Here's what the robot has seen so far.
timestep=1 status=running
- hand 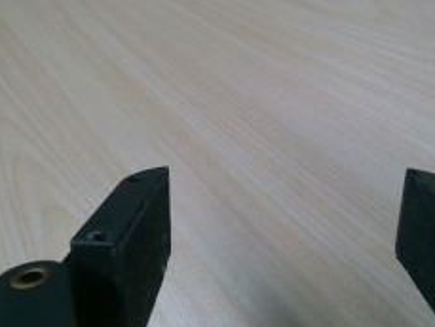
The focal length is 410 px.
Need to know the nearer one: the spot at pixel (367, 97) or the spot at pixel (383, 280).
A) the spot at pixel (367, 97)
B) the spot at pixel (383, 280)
B
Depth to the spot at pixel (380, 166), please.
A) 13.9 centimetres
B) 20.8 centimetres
A
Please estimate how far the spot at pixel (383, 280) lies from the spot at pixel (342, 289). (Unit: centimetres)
1.2 centimetres
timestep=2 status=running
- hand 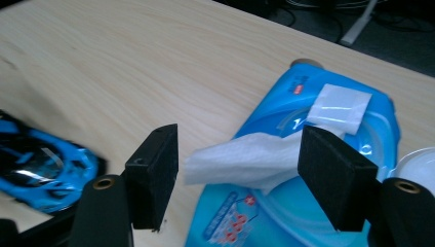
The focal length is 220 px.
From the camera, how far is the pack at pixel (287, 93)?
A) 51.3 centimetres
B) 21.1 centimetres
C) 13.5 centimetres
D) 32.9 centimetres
B
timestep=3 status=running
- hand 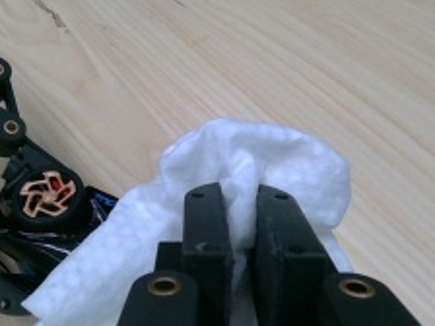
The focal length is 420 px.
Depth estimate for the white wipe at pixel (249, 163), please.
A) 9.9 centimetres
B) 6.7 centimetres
A
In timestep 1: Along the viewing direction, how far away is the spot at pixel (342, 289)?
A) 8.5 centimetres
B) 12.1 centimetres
B
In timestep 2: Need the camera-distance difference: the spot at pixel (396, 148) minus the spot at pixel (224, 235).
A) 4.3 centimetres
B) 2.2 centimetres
B
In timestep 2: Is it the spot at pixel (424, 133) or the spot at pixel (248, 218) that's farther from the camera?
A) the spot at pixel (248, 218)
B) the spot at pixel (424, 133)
B
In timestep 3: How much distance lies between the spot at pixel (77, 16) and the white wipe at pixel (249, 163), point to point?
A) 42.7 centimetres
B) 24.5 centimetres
B
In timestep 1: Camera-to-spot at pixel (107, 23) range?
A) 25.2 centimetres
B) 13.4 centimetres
A
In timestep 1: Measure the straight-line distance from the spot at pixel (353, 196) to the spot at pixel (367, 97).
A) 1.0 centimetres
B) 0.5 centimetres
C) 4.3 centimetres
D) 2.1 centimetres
C
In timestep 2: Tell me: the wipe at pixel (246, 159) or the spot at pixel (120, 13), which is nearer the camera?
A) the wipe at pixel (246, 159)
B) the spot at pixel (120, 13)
A
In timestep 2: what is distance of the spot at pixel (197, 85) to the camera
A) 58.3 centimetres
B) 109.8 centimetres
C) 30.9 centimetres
C
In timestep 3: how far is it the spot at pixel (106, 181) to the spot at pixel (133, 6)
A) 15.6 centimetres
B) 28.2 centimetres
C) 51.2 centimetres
A
